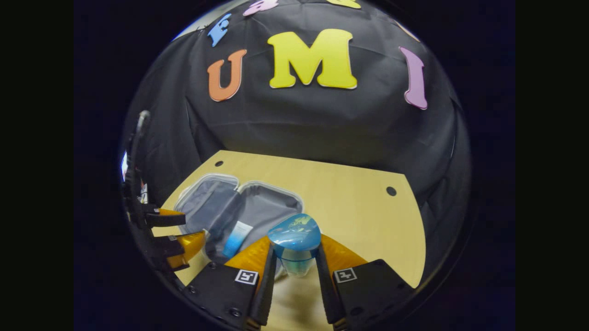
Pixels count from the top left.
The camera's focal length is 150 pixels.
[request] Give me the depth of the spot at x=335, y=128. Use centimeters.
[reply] Estimated at 55.5 centimeters.
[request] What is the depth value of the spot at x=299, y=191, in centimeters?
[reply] Around 50.9 centimeters.
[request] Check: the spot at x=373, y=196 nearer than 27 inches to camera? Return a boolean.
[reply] True
